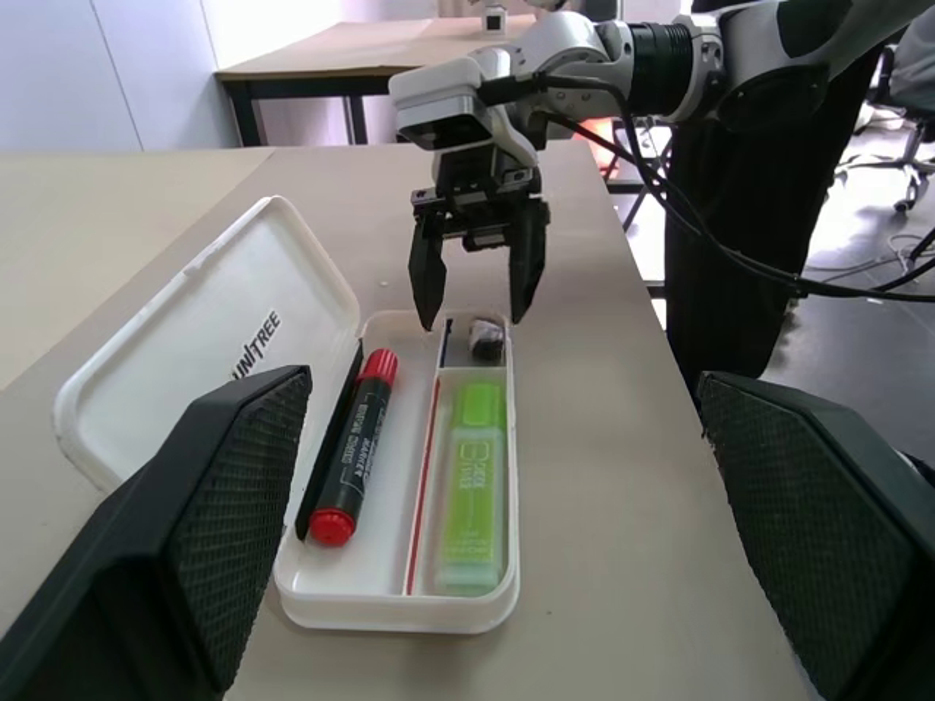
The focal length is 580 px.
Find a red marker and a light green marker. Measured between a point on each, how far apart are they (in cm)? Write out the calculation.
Red marker: at (354, 443), depth: about 26.1 cm
Light green marker: at (474, 482), depth: about 24.6 cm
Offset across the image: about 5.6 cm
Depth offset = 26.1 - 24.6 = 1.5 cm
Distance = sqrt(offset across the image^2 + depth offset^2) = sqrt(5.6^2 + 1.5^2) = 5.8 cm
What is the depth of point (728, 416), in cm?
9.4
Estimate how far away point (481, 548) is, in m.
0.221
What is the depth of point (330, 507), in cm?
22.8
